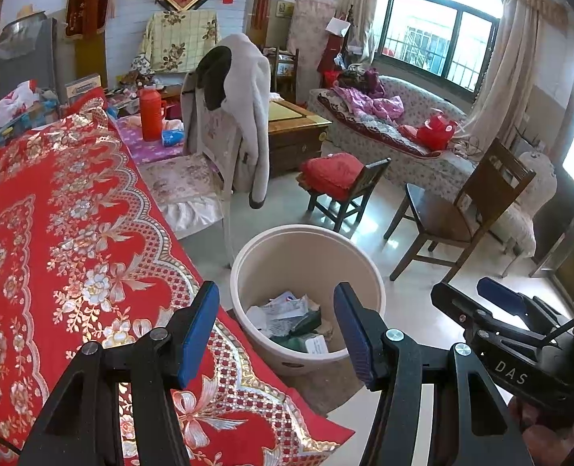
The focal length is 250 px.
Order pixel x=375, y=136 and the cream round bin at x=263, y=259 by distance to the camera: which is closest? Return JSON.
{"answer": "cream round bin at x=263, y=259"}
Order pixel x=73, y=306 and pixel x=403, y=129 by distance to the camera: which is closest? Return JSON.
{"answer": "pixel x=73, y=306"}
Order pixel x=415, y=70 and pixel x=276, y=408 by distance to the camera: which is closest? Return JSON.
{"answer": "pixel x=276, y=408"}
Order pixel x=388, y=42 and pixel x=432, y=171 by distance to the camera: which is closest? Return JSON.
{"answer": "pixel x=432, y=171"}
